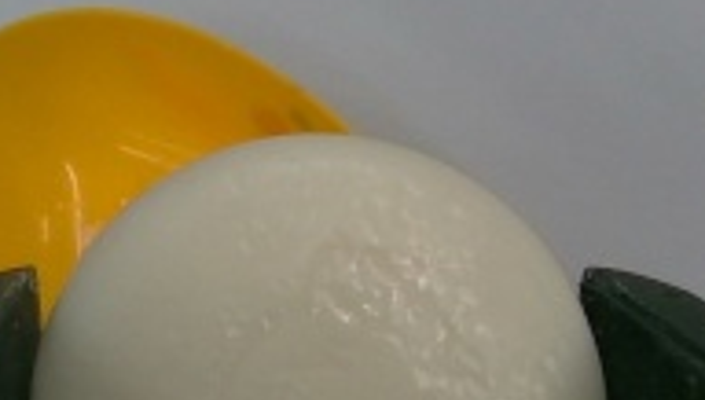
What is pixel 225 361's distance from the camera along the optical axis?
0.074 meters

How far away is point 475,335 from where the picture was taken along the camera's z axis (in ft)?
0.254

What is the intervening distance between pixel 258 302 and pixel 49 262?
0.318ft

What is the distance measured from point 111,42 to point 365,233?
0.102 metres

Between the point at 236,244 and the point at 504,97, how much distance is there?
0.480 feet

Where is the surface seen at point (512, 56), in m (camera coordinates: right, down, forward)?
(0.040, -0.036, 0.218)

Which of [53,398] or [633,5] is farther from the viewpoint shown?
[633,5]

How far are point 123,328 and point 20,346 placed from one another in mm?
14

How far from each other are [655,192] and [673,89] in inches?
1.14

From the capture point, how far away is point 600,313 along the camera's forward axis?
0.295 feet

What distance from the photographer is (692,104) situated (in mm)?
212

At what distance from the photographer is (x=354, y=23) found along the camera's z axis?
222mm

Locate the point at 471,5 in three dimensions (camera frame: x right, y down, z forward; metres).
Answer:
(0.030, -0.051, 0.224)

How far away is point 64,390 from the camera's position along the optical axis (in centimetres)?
7.5

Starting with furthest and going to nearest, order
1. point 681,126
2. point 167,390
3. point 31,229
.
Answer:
point 681,126, point 31,229, point 167,390

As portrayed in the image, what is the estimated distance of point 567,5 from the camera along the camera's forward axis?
8.82 inches

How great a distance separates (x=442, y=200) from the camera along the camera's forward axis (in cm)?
8.3

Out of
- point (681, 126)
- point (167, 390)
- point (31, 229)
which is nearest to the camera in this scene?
point (167, 390)

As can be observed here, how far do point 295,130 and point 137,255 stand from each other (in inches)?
3.35

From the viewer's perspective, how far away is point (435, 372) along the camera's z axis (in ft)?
0.248

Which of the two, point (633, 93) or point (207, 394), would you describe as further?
point (633, 93)

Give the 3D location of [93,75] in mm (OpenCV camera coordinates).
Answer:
(-54, -26, 163)

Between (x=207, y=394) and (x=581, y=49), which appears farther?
(x=581, y=49)
